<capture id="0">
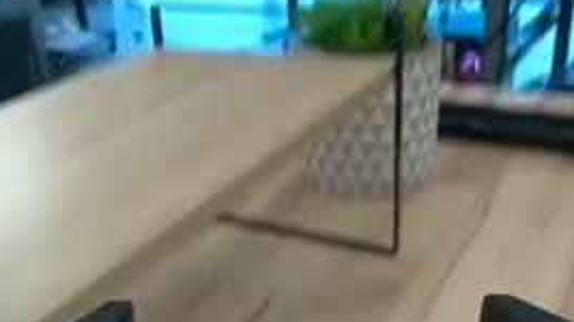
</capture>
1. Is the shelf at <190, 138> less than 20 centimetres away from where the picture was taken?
no
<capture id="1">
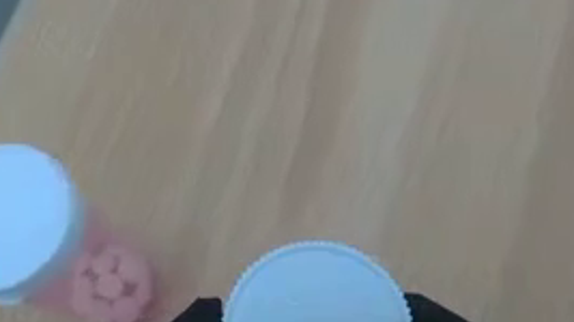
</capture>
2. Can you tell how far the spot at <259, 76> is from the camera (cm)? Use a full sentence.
The photo places the spot at <259, 76> at a depth of 18.5 centimetres.
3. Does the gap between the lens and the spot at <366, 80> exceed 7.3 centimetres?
yes
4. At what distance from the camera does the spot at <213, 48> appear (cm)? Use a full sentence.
The distance between the lens and the spot at <213, 48> is 19.0 centimetres.
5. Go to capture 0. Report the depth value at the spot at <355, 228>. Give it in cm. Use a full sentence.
The spot at <355, 228> lies at roughly 57.3 centimetres from the camera.
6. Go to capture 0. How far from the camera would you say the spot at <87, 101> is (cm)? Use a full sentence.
The distance from the camera to the spot at <87, 101> is 42.8 centimetres.
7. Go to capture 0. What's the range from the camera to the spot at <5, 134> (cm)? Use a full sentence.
The spot at <5, 134> has a depth from the camera of 38.0 centimetres.
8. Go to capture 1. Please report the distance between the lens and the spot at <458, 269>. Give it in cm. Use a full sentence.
The distance between the camera and the spot at <458, 269> comes out to 16.1 centimetres.
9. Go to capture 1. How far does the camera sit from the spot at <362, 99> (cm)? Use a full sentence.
The range from the camera to the spot at <362, 99> is 18.0 centimetres.
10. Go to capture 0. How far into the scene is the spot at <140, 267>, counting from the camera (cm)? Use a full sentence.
The spot at <140, 267> has a depth from the camera of 25.4 centimetres.
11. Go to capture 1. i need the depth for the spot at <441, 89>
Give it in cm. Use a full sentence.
From where the picture was taken, the spot at <441, 89> is about 17.8 centimetres away.
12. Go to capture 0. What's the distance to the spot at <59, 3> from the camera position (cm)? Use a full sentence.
The spot at <59, 3> lies at roughly 410.7 centimetres from the camera.
